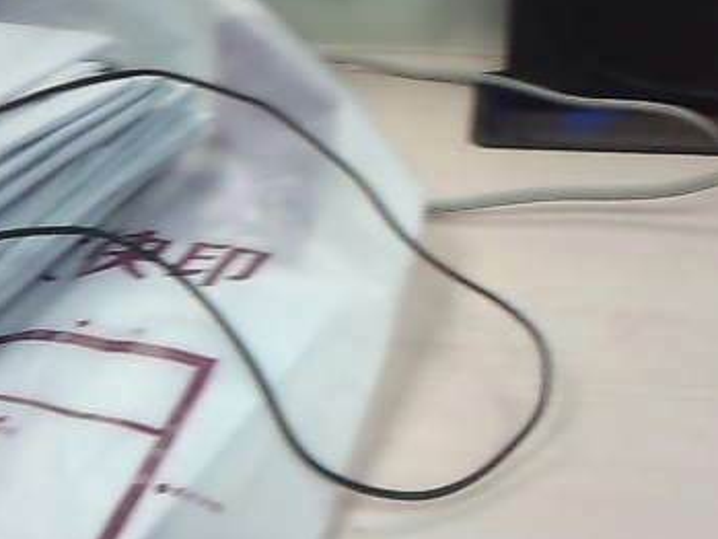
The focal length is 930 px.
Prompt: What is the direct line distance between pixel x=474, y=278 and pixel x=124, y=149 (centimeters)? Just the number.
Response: 15.9

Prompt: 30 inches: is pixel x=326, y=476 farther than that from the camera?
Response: No.

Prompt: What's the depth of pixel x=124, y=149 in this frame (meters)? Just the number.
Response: 0.385

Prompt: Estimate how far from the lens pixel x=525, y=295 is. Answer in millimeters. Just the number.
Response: 400

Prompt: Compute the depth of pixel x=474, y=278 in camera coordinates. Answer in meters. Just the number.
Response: 0.412

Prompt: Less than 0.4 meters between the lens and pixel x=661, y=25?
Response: No.

